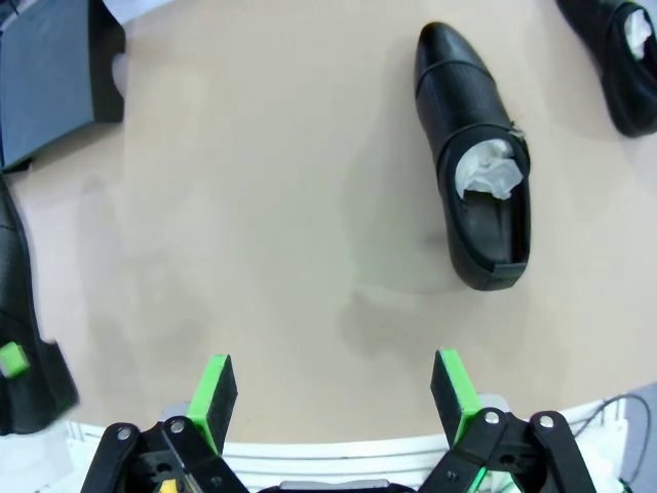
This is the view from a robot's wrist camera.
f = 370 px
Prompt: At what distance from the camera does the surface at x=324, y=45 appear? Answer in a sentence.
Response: The distance between the lens and the surface at x=324, y=45 is 0.378 metres.

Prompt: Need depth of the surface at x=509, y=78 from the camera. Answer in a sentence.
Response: From the viewpoint of this photo, the surface at x=509, y=78 is 0.341 metres away.

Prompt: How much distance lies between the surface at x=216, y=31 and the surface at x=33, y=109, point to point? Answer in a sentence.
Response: The distance of the surface at x=216, y=31 from the surface at x=33, y=109 is about 0.281 metres.

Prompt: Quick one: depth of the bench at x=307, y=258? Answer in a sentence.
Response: From the lens, the bench at x=307, y=258 is about 0.376 metres away.

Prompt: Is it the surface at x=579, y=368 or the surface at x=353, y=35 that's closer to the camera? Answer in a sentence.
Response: In the depth comparison of the surface at x=579, y=368 and the surface at x=353, y=35, the closer one is the surface at x=579, y=368.

